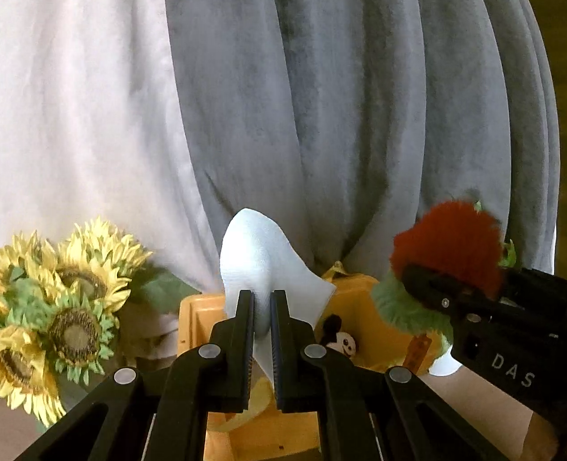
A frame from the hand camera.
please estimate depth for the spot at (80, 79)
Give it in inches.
Close to 9.1 in.
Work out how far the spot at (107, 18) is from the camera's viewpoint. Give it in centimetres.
That's 19.9 cm.
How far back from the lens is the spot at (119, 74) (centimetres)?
It's 23.4 cm away.
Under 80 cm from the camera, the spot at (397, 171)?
Yes
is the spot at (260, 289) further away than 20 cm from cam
No
